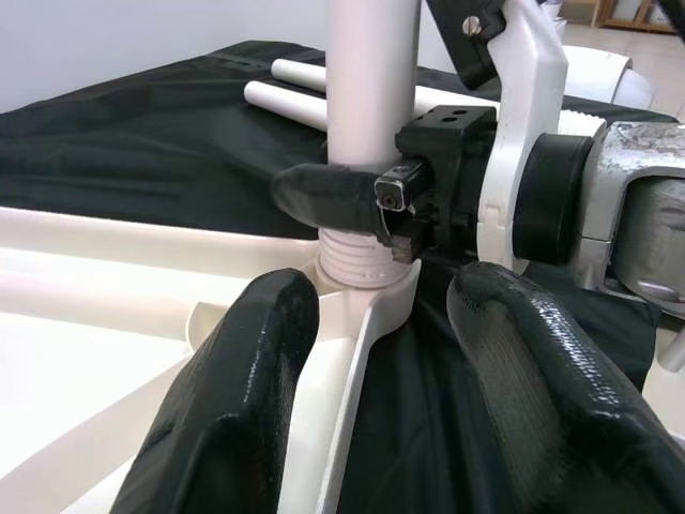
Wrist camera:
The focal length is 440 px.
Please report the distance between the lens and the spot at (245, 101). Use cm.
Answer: Roughly 46.2 cm.
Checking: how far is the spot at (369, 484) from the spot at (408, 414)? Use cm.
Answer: Roughly 3.4 cm.
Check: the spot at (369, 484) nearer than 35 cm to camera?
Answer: Yes.
